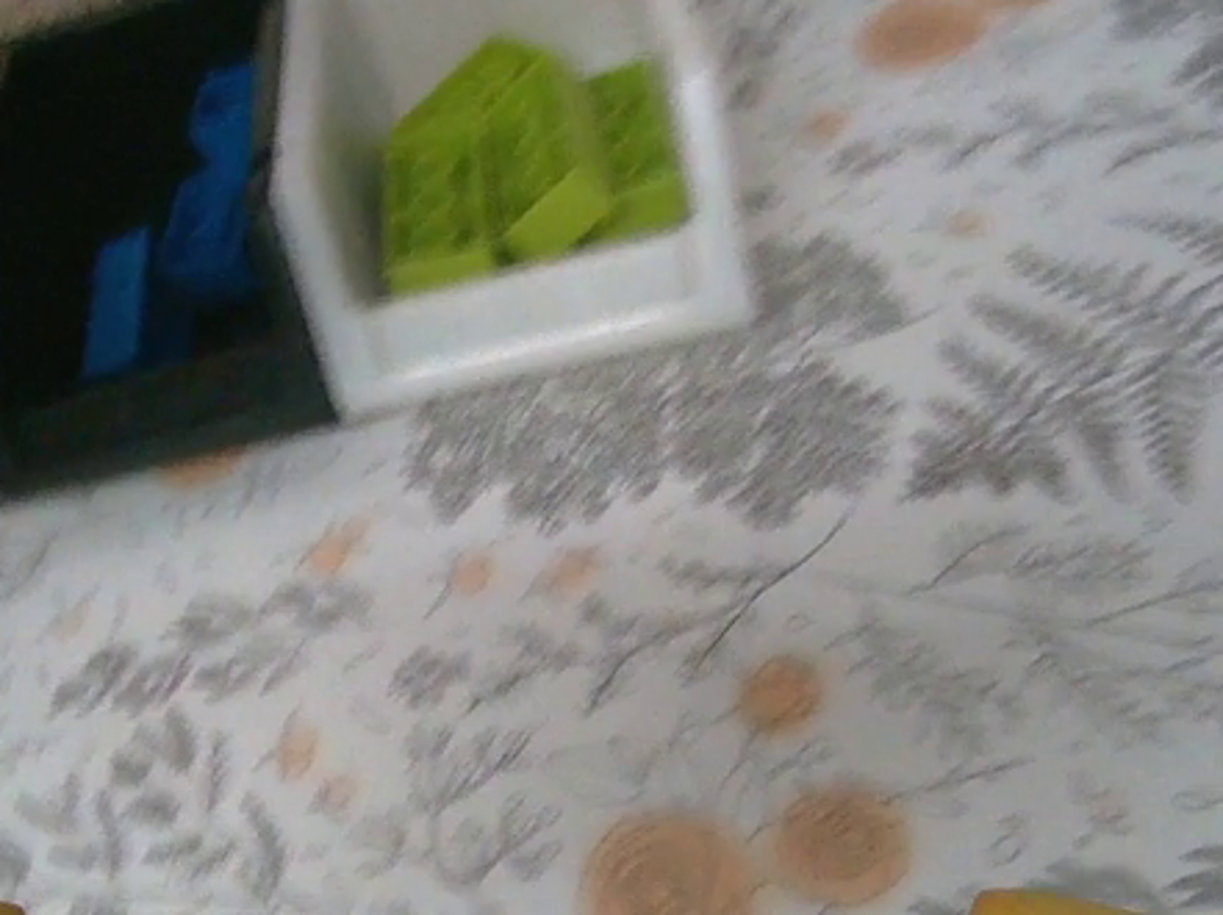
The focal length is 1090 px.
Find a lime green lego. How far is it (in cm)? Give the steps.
Pixel: (434, 184)
Opposite edges: (385, 214), (486, 200)
Span in pixels = √((486 − 385)² + (214 − 200)²) = 102 px
True span ≈ 3.3 cm
Distance from the camera = focal length × true span / span in pixels = 1090 × 3.3 / 102 = 35.3 cm
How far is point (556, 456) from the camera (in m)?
0.324
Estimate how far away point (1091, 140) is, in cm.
32.6
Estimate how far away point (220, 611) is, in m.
0.330
